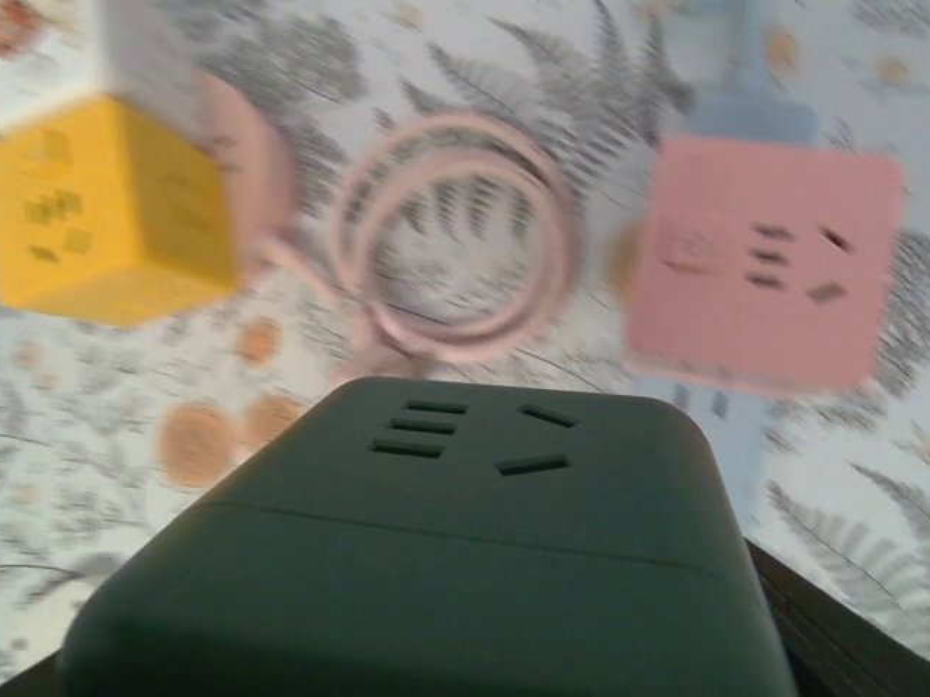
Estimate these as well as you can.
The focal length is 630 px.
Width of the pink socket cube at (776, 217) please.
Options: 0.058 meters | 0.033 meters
0.058 meters

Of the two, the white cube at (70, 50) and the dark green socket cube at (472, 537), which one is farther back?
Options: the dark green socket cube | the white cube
the white cube

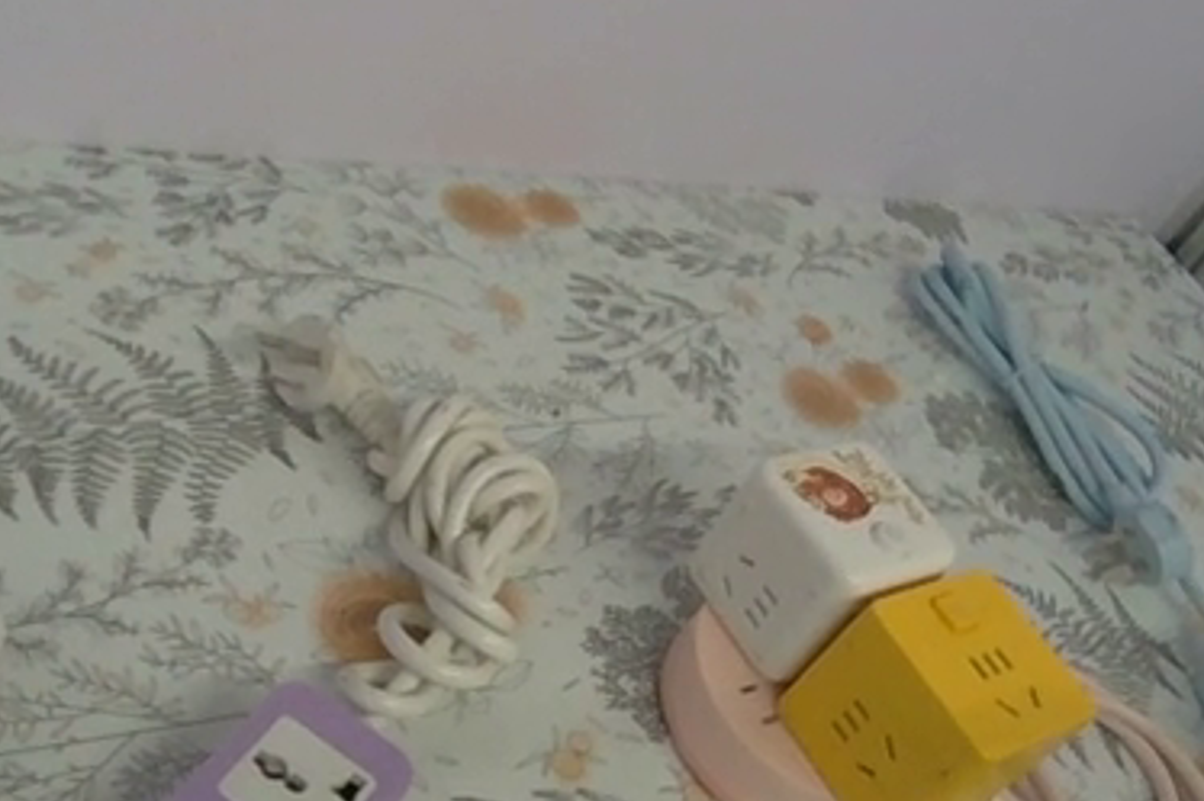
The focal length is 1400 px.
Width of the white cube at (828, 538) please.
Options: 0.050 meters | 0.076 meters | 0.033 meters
0.076 meters

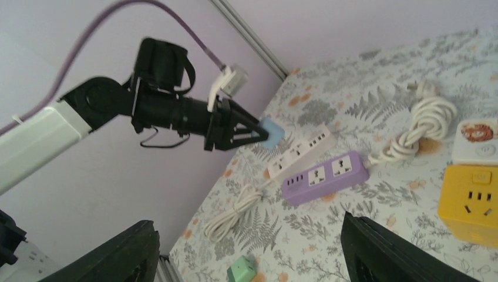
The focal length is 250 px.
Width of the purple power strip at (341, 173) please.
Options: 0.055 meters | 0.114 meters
0.055 meters

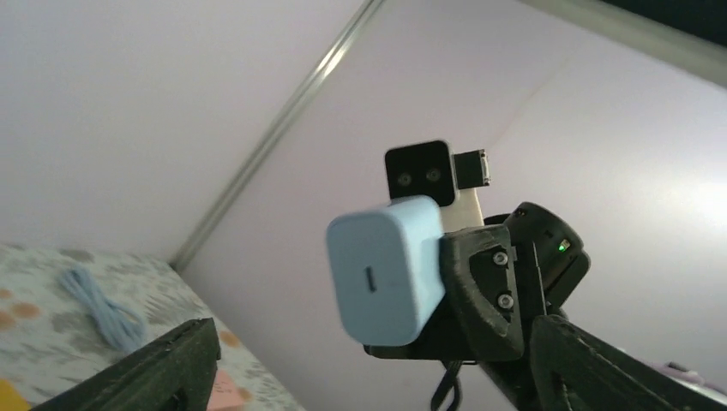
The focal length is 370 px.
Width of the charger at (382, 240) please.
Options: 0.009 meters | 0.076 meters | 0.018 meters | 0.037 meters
0.037 meters

